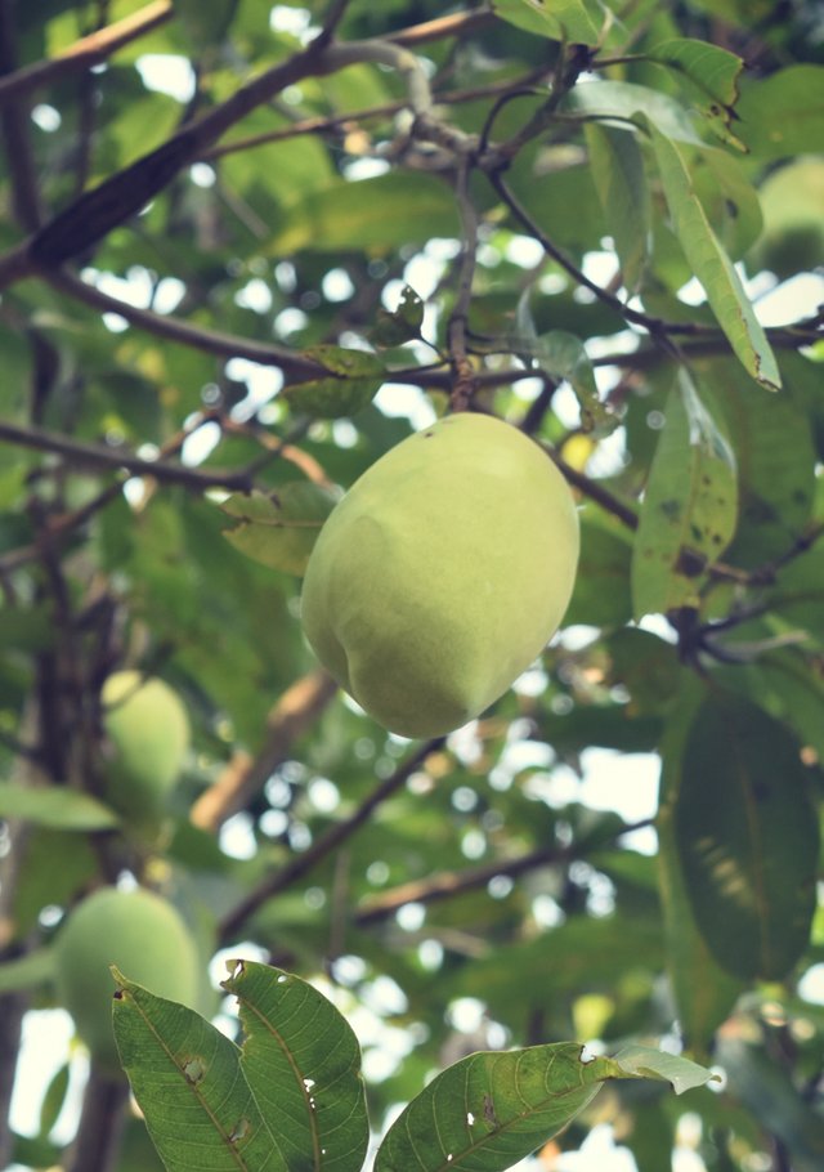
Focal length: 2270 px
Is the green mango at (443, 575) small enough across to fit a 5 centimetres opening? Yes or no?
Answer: no
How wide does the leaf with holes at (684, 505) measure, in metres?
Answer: 0.032
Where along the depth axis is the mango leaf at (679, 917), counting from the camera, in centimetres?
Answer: 99.3
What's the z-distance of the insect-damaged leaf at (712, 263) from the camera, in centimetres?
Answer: 71.5
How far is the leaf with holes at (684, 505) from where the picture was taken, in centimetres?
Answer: 79.8
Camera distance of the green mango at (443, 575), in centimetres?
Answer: 67.5
